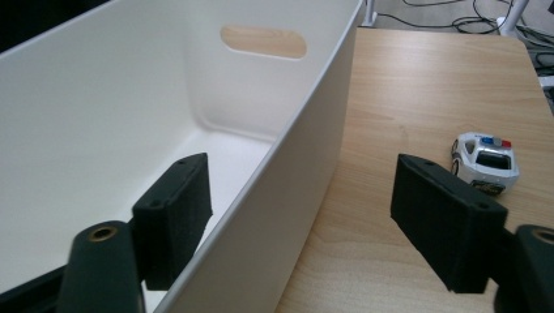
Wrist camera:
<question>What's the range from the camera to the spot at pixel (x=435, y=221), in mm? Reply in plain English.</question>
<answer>The camera is 82 mm from the spot at pixel (x=435, y=221).</answer>
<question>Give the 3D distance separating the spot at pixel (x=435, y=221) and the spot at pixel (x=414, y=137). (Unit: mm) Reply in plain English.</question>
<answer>My estimate is 231 mm.</answer>
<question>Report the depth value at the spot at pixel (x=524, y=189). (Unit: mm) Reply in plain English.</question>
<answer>Around 237 mm.</answer>
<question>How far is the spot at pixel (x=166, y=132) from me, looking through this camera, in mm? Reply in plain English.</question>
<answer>Depth: 284 mm.</answer>
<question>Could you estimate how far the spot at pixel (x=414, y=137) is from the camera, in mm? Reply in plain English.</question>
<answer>288 mm, roughly.</answer>
